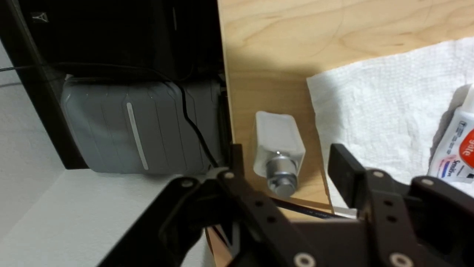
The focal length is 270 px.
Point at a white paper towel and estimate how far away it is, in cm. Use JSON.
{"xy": [377, 100], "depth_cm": 21.0}
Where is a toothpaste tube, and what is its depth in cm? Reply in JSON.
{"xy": [457, 148], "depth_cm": 21.7}
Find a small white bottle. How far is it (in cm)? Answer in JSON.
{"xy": [279, 134], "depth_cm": 18.9}
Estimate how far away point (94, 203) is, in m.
0.946
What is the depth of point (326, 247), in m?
0.084
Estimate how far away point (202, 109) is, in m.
0.829
